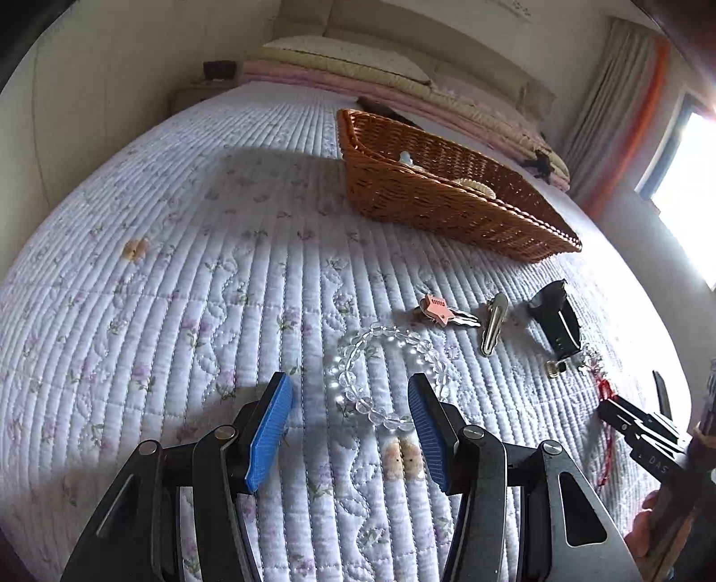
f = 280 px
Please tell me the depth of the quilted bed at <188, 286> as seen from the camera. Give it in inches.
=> 5.5 in
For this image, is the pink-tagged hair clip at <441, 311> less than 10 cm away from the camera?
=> no
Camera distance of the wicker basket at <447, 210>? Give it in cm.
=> 21.0 cm
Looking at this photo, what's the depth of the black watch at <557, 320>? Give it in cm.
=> 18.3 cm
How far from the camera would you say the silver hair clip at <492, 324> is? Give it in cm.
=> 18.3 cm
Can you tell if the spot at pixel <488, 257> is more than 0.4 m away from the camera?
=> no
